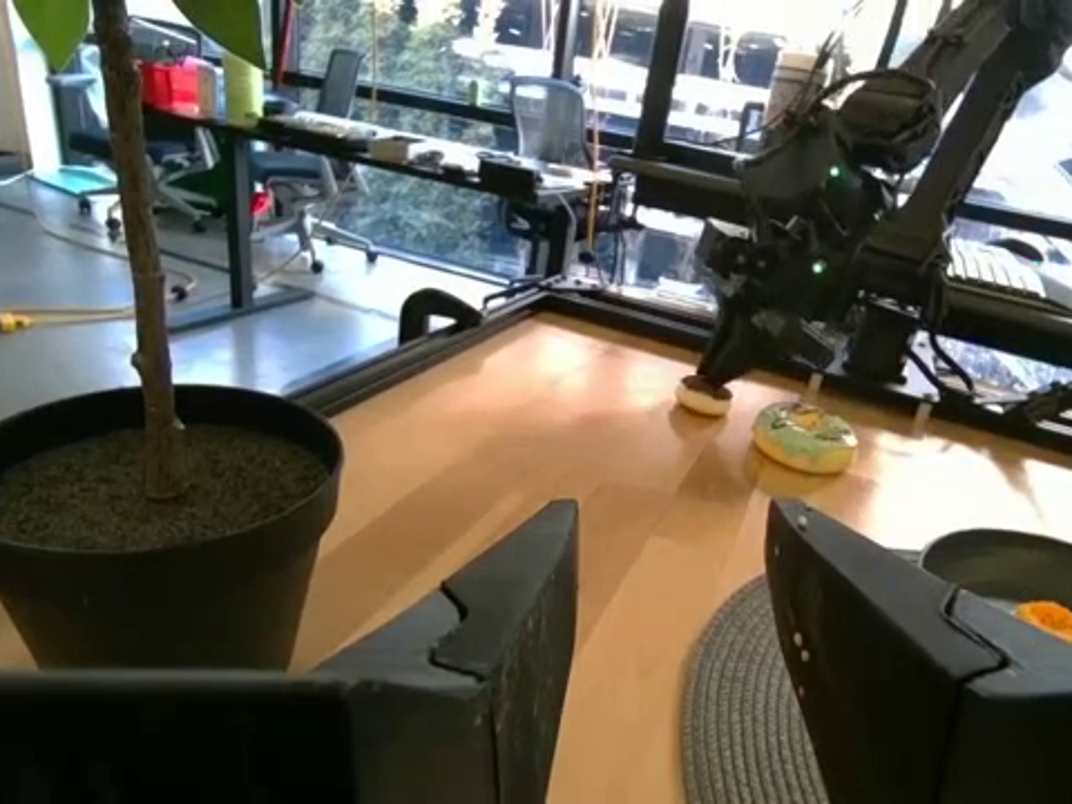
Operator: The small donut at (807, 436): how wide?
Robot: Somewhere near 7.9 cm.
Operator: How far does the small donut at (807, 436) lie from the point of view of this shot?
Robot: I'd estimate 55.7 cm.
